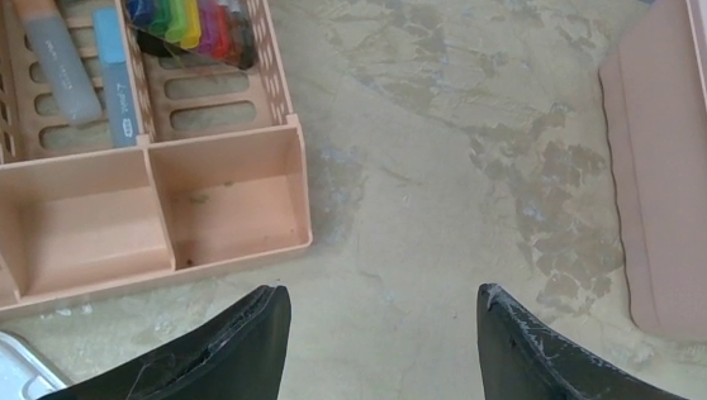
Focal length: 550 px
Question: Give me the depth of the surface at (546, 44). Answer in centimeters.
Answer: about 47.4 centimeters

Question: how far away is the surface at (469, 133) from the camera in this shot
Answer in centimeters.
Answer: about 43.6 centimeters

Question: If you measured from the camera, how much farther would the surface at (179, 34) be than the surface at (243, 372)? Answer in centimeters.
Answer: about 24.1 centimeters

Question: Depth of the surface at (696, 139) from the viewer? Answer in centimeters.
Answer: about 33.1 centimeters

Question: I'd like the distance from the camera to the surface at (530, 308). Answer in centimeters.
Answer: about 40.5 centimeters

